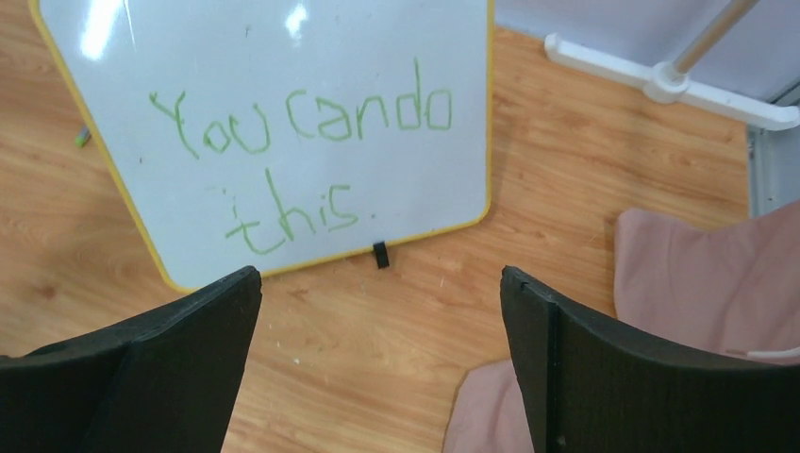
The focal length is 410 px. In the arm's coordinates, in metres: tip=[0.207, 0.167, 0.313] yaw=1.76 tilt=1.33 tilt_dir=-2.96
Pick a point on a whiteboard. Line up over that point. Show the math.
Whiteboard: at (287, 115)
Going straight down, the gripper lands at: (375, 373)
Offset right in the image ~ -0.083 m
Offset up in the image ~ 0.194 m
Image right, in the arm's axes = (cos(yaw), sin(yaw)) = (cos(1.76), sin(1.76)) = (-0.188, 0.982)
Image up, in the arm's axes = (-sin(yaw), cos(yaw)) = (-0.982, -0.188)
Move = offset right * image right + offset up * image up = -0.083 * (-0.188, 0.982) + 0.194 * (-0.982, -0.188) = (-0.175, -0.118) m
New position = tip + move = (0.207, 0.167) + (-0.175, -0.118) = (0.032, 0.049) m
Distance to move = sqrt((-0.175)**2 + (-0.118)**2) = 0.211 m
Lined up before moving (within 0.02 m)? 0.211 >= 0.02, so no
